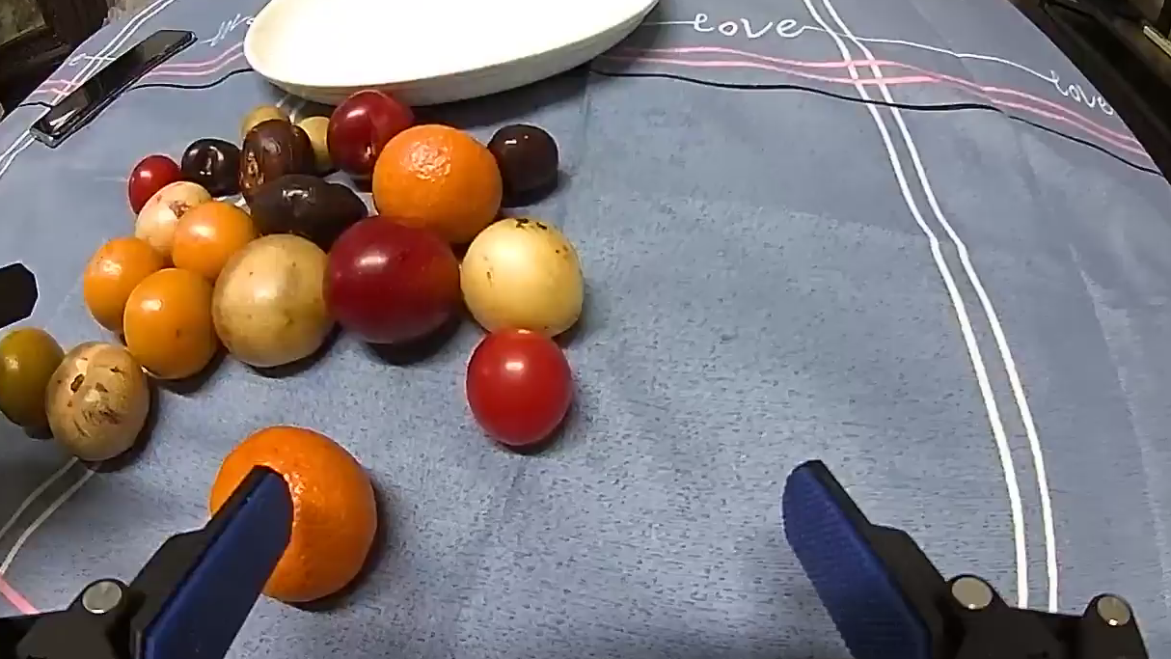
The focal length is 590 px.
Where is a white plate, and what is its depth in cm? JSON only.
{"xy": [437, 15], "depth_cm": 34.5}
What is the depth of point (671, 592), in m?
0.129
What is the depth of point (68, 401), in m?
0.150
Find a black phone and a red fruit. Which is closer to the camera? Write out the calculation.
Black phone: pixel (62, 121), depth ≈ 34.0 cm
Red fruit: pixel (394, 282), depth ≈ 16.4 cm
Depths: 16.4 < 34.0
Answer: red fruit
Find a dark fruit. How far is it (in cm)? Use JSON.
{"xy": [308, 207], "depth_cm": 19.1}
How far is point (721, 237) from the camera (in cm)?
20.3
